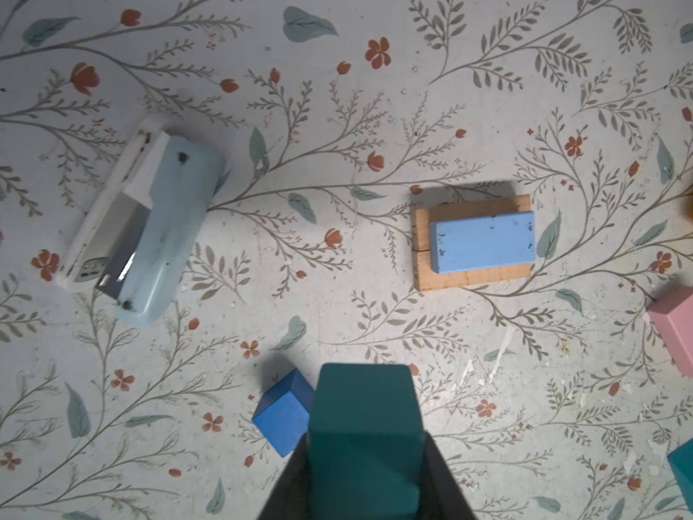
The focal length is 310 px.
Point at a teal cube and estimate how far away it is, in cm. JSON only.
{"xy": [365, 421], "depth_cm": 8.0}
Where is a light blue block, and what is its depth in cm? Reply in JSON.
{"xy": [477, 243], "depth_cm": 18.1}
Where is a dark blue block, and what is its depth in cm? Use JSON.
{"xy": [282, 410], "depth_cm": 18.2}
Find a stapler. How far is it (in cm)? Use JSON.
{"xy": [130, 248], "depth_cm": 16.7}
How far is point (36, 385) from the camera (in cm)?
19.5
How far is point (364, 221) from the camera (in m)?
0.20
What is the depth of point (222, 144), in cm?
18.9
